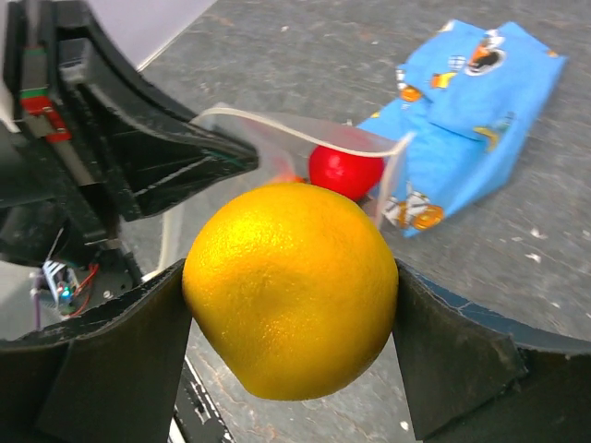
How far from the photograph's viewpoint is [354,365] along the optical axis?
10.8 centimetres

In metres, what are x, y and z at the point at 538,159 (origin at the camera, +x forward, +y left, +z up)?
(0.373, -0.255, 0.066)

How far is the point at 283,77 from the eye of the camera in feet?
1.662

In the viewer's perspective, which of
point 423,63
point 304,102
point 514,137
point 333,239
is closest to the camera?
point 333,239

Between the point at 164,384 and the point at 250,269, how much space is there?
0.037 m

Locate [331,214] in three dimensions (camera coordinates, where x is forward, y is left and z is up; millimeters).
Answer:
(111, -11, 2)

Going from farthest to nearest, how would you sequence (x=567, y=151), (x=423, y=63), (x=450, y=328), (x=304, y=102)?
(x=304, y=102), (x=423, y=63), (x=567, y=151), (x=450, y=328)

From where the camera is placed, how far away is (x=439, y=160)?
1.307 feet

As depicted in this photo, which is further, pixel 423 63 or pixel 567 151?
pixel 423 63

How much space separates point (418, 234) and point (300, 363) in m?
0.310

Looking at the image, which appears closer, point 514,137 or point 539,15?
point 514,137

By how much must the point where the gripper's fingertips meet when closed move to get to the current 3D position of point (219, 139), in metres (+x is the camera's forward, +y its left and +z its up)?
(0.052, 0.041, 0.063)

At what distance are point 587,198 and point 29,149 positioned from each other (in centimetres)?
44.1

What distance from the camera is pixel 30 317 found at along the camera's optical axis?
49.8cm

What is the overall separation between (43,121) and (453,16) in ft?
1.635

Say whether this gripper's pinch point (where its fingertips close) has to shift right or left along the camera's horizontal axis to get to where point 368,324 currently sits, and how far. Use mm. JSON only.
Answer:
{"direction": "right", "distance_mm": 24}

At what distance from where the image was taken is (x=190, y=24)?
1.986 feet

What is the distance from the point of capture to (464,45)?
1.339 ft

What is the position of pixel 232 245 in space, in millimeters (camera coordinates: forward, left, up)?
(106, 18, -7)

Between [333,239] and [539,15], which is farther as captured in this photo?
[539,15]

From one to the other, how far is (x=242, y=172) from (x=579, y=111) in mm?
376

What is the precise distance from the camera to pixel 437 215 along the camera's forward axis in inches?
14.35

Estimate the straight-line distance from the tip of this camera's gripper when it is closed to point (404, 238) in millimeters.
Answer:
265

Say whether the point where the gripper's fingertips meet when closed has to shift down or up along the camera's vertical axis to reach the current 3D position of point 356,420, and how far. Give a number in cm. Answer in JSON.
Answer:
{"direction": "down", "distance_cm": 17.4}

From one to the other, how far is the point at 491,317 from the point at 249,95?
0.488 meters

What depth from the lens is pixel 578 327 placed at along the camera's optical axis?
1.043 ft

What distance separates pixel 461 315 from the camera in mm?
82
